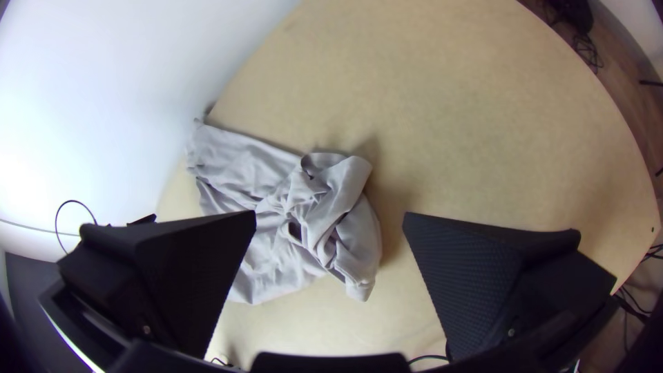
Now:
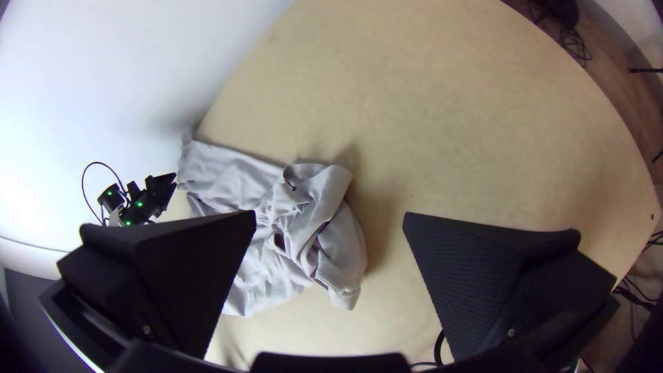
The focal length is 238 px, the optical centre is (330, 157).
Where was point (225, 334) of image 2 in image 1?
[230, 322]
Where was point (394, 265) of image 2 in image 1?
[408, 258]
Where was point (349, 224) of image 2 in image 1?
[367, 215]
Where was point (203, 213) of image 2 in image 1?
[212, 200]
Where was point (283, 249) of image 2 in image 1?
[299, 238]
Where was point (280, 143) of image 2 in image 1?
[297, 131]
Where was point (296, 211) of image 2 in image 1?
[313, 200]
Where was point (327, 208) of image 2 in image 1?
[347, 199]
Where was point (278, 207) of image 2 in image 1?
[295, 196]
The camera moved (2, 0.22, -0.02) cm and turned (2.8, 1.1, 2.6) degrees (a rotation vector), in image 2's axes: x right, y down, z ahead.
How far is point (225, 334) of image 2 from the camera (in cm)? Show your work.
Match in image 1: (230, 322)
Lens distortion: too large to triangulate
Depth by eye ≈ 41.3 cm
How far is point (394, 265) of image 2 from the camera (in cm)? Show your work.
Match in image 1: (408, 258)
Lens distortion: too large to triangulate
Depth by eye ≈ 25.6 cm
